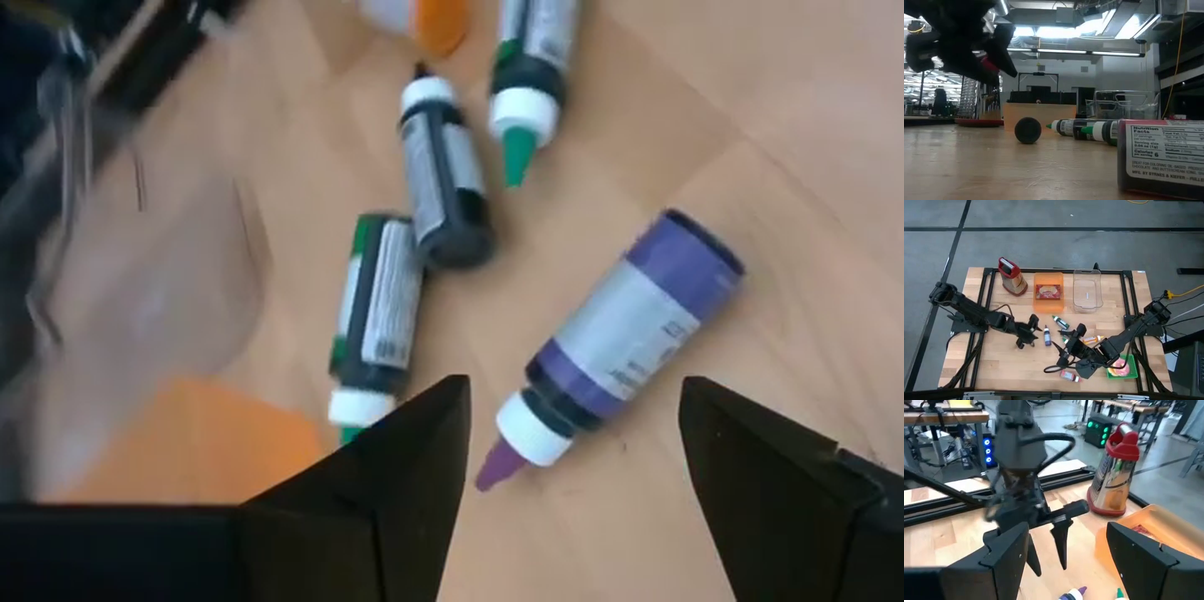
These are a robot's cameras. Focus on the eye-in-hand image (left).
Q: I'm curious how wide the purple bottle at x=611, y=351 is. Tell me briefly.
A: 3.3 centimetres wide.
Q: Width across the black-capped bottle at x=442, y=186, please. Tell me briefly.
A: Probably around 3.4 centimetres.
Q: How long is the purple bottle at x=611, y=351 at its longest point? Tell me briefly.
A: close to 12.2 centimetres
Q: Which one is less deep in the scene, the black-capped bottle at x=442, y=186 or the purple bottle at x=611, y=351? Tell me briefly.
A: The nearer one is the purple bottle.
